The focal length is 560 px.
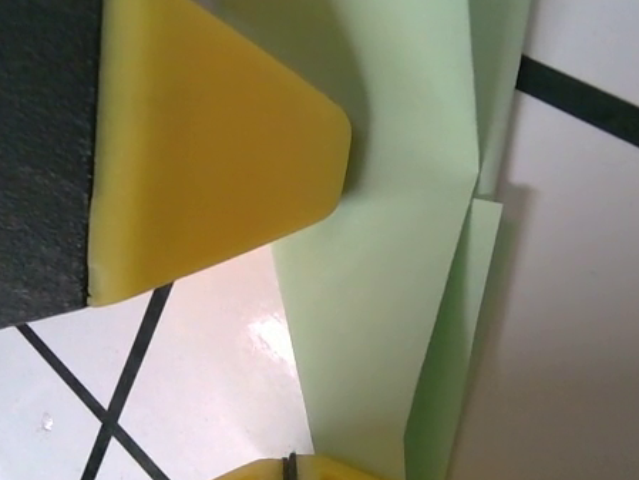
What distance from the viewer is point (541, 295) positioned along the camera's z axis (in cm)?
7.7

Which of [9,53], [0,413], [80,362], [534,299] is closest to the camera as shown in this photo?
[9,53]

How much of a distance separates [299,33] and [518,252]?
4.8 centimetres

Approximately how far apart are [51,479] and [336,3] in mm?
130

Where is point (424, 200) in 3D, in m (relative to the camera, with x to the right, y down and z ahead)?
(0.015, -0.006, 0.082)

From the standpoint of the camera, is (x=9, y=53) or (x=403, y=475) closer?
(x=9, y=53)

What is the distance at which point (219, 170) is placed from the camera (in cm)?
6.3

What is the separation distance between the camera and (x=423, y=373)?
0.083m

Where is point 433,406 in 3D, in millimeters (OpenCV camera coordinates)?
(17, 25, 82)

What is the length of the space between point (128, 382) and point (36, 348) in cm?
3.4

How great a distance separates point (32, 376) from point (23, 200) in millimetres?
104

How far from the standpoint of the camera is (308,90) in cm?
7.3

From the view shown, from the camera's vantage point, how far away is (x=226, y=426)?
10.5 centimetres

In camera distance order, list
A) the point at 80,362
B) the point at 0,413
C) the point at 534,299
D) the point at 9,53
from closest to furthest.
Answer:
the point at 9,53 < the point at 534,299 < the point at 80,362 < the point at 0,413

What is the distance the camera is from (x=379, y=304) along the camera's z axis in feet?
0.283

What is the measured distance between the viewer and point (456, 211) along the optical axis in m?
0.080

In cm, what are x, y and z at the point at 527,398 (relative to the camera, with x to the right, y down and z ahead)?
(2.9, 2.2, 7.8)

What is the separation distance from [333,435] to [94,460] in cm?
6.9

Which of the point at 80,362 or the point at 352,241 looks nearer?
the point at 352,241

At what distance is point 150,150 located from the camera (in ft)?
0.181

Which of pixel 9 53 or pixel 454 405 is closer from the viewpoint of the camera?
pixel 9 53

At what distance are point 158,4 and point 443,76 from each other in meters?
0.042

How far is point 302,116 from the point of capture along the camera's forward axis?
2.84 inches
